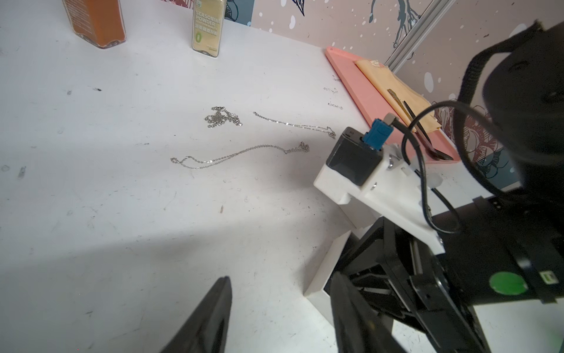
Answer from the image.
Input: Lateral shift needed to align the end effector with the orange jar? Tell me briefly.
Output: Close to 22 centimeters left.
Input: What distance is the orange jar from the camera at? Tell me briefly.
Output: The depth is 23 centimeters.
